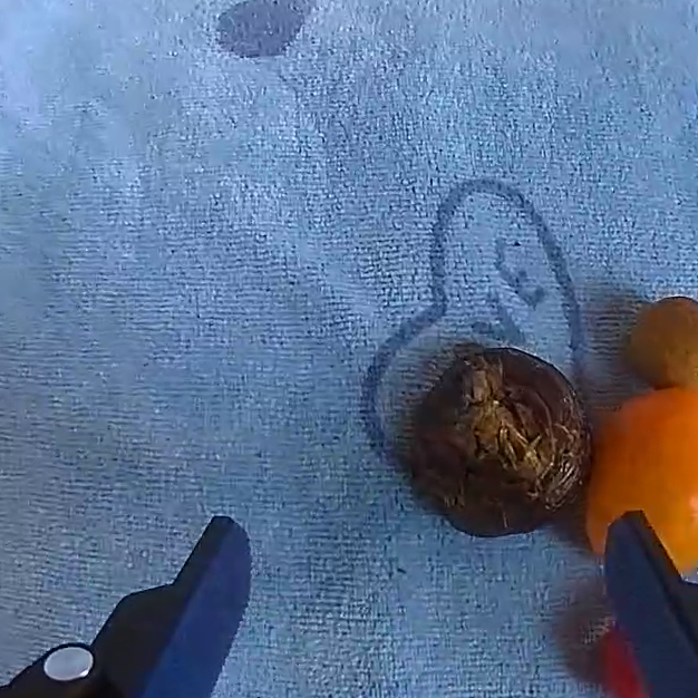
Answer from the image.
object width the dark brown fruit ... 4 cm
